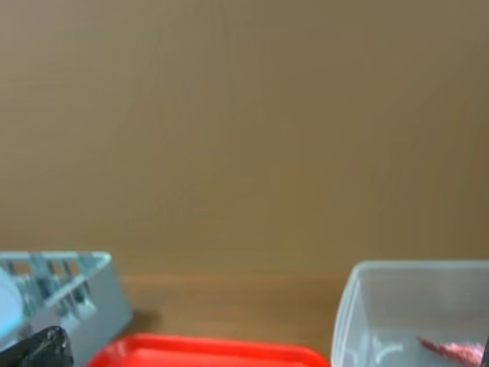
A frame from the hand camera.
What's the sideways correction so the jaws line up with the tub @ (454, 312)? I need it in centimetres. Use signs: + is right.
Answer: 19.0
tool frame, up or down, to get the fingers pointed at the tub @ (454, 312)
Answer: down
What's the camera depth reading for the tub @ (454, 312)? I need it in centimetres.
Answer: 46.2
